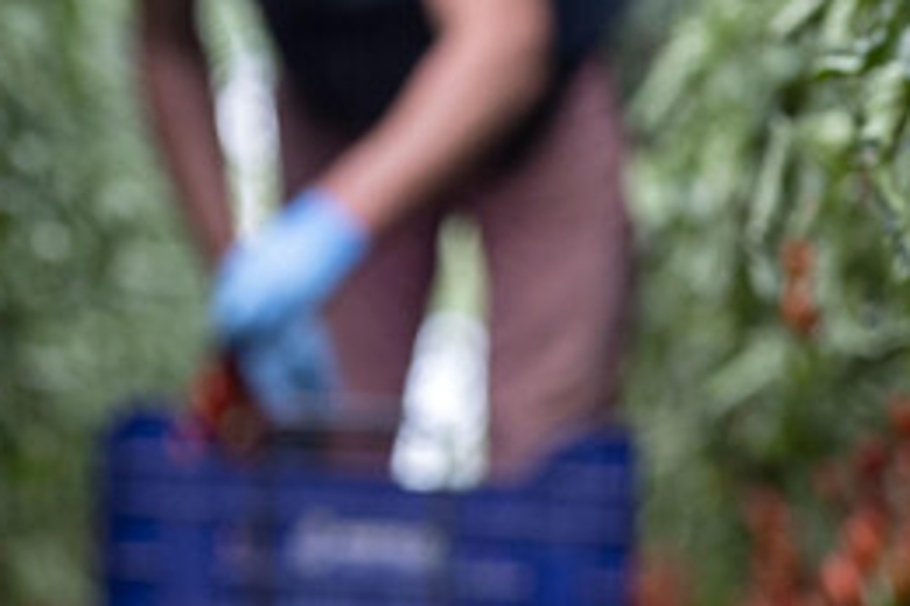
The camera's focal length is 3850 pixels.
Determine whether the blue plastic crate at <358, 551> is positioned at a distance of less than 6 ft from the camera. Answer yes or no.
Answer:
No.
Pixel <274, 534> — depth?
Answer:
The picture puts pixel <274, 534> at a depth of 11.2 ft.
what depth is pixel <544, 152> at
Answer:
From the lens, pixel <544, 152> is about 12.9 ft away.
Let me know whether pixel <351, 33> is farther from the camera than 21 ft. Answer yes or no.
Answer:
No.
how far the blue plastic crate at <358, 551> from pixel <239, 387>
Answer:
Taking depth into account, the blue plastic crate at <358, 551> and pixel <239, 387> are 0.9 ft apart.
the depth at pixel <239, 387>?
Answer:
The estimated depth of pixel <239, 387> from the camera is 11.9 ft.
